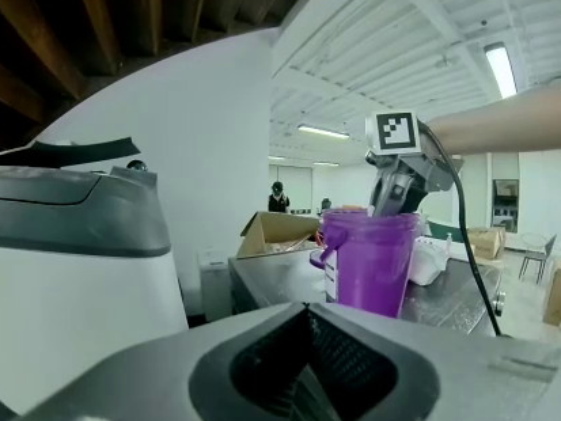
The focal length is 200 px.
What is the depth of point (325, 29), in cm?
133.6
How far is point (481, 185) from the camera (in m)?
4.112
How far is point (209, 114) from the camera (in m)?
1.291
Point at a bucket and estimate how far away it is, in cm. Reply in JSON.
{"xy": [364, 261], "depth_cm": 26.9}
